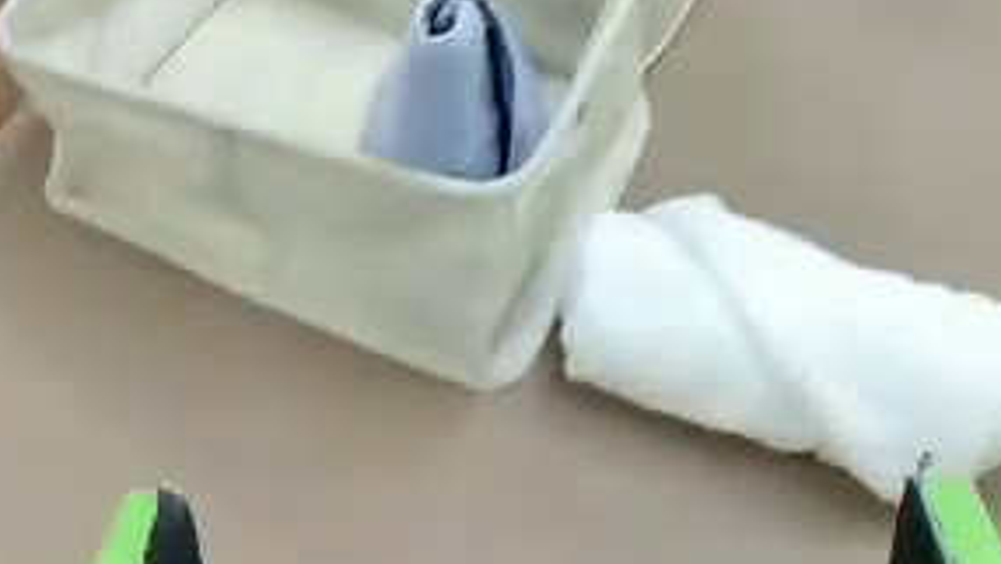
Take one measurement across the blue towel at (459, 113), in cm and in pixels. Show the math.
Physical span ~ 6.8 cm
Opposite edges: (430, 173), (504, 25)
Span in pixels = sqrt((504 - 430)**2 + (173 - 25)**2) = 165 px
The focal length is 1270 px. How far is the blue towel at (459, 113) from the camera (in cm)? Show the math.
Distance from the camera = focal length * physical span / span in pixels = 1270 * 6.8 / 165 = 52.3 cm
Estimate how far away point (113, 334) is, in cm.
60.8
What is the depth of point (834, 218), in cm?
69.1
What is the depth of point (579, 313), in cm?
57.2
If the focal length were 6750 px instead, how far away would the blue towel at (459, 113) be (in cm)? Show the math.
Distance from the camera = focal length * physical span / span in pixels = 6750 * 6.8 / 165 = 278.2 cm
